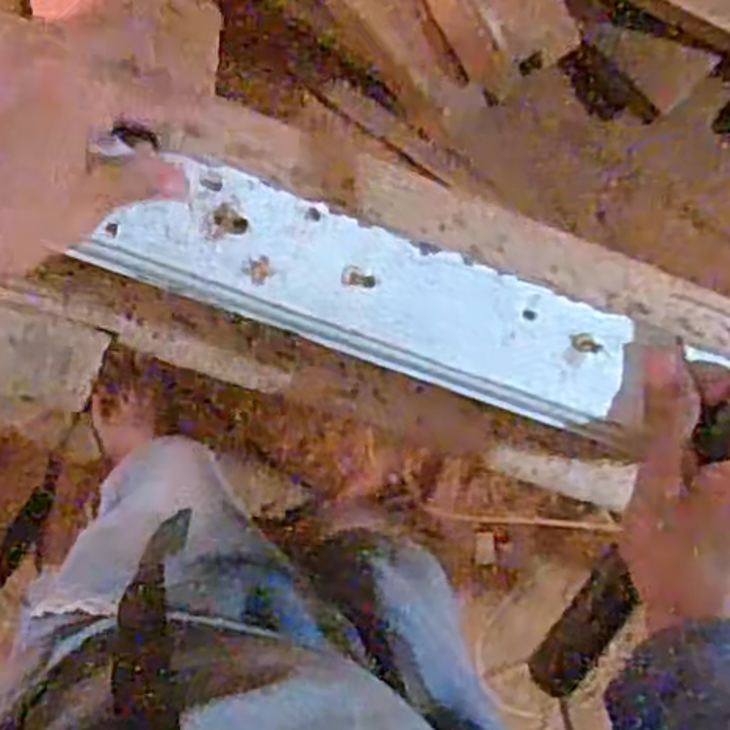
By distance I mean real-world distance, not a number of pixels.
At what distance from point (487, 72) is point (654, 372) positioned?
0.541 m

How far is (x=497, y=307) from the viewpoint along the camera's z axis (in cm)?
44.1

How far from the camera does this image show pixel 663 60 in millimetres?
1113

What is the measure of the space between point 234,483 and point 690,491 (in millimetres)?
224

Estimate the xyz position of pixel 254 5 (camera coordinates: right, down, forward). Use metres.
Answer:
(-0.110, -0.357, 0.955)

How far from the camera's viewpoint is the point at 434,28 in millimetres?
917

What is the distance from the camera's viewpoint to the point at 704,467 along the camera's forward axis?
1.468ft

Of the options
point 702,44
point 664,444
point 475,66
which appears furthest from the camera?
point 702,44

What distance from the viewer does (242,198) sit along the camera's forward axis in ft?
1.328

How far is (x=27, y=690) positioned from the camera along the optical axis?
1.230ft

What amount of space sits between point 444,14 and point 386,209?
0.446 meters

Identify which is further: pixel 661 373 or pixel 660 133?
pixel 660 133

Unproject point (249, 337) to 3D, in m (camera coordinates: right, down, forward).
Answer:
(-0.063, -0.015, 0.521)

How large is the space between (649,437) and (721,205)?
798 millimetres

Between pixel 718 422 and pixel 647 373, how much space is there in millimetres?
37

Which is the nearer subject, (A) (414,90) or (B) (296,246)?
(B) (296,246)

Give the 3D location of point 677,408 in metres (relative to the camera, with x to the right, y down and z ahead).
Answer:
(0.139, 0.019, 0.454)

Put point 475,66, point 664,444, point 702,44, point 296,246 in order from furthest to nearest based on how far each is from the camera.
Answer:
point 702,44 > point 475,66 > point 664,444 > point 296,246

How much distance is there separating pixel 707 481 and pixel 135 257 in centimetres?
26.8

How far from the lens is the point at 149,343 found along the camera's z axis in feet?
1.638

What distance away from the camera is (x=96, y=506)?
1.587 ft

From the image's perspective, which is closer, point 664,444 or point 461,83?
point 664,444

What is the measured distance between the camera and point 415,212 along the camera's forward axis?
1.772ft
